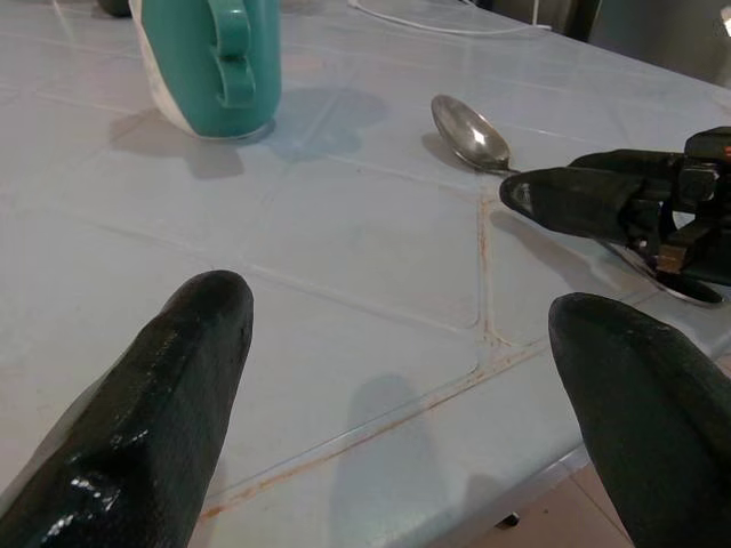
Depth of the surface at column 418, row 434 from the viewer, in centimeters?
Around 14.3 cm

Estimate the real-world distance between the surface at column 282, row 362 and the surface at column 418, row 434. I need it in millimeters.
Around 51 mm

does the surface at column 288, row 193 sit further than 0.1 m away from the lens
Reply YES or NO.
YES

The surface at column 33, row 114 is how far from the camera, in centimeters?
Around 30.7 cm

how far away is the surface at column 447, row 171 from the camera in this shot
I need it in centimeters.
Around 27.6 cm

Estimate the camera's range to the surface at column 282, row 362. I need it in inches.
Around 6.3 in

